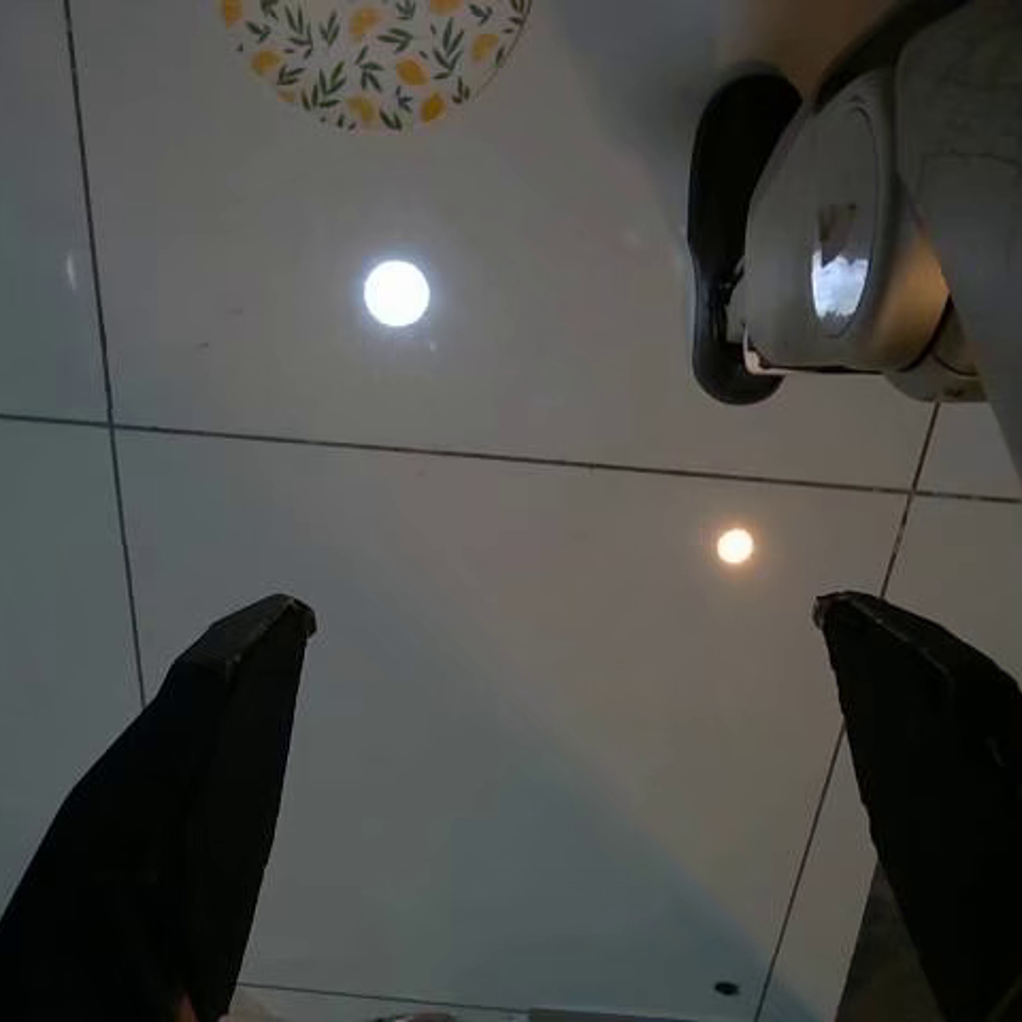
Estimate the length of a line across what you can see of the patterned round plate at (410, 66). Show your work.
Actual size ≈ 15.7 cm
Endpoints: (250, 66), (501, 66)
Size in the image = 501 − 250 = 251 px
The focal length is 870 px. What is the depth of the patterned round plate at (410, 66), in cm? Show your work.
Depth = focal length × actual size ÷ size in the image = 870 × 15.7 ÷ 251 = 54.4 cm
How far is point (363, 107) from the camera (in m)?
0.547
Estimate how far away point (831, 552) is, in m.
0.659
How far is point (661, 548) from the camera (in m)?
0.660
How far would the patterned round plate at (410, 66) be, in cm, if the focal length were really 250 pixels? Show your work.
Depth = focal length × actual size ÷ size in the image = 250 × 15.7 ÷ 251 = 15.6 cm
